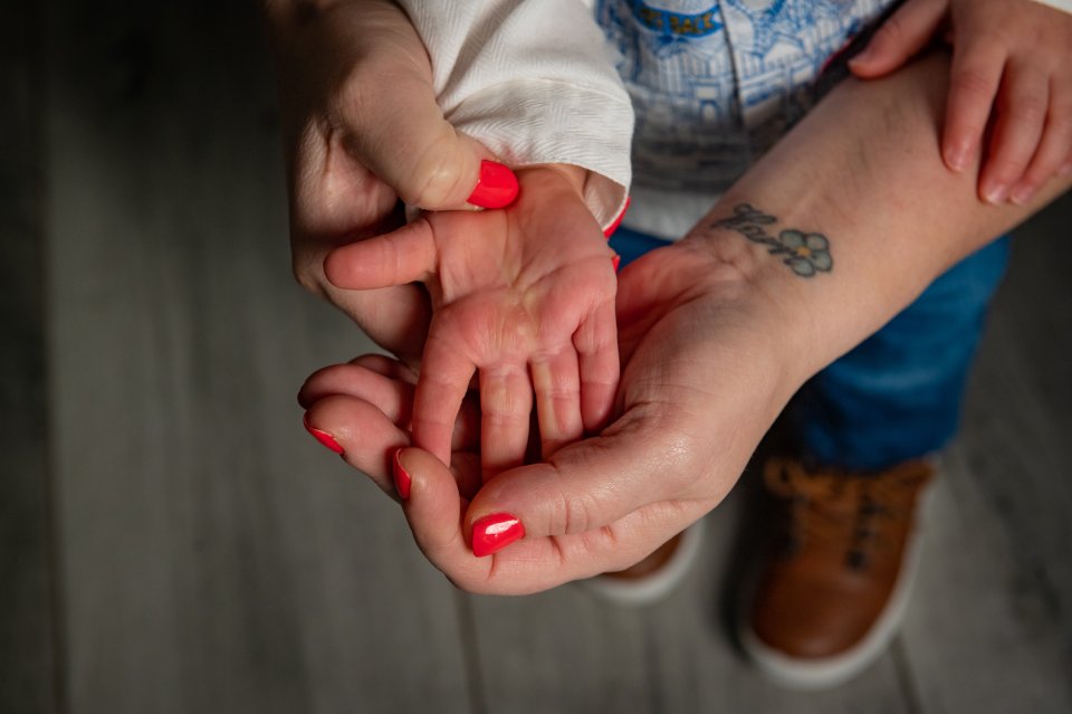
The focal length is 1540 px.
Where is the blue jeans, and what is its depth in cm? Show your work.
Pixel: (889, 369)
Opposite edges: (798, 392), (973, 352)
Apparent size = √((973 − 798)² + (392 − 352)²) = 180 px
Physical size ≈ 8.8 cm
Distance = focal length × physical size ÷ apparent size = 1540 × 8.8 ÷ 180 = 75.3 cm
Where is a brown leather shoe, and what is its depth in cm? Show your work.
Pixel: (834, 571)
Opposite edges: (790, 685), (872, 475)
Apparent size = √((872 − 790)² + (685 − 475)²) = 225 px
Physical size ≈ 12.4 cm
Distance = focal length × physical size ÷ apparent size = 1540 × 12.4 ÷ 225 = 84.9 cm
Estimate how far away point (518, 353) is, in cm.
56.7
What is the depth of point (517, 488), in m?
0.532
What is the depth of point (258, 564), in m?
0.877
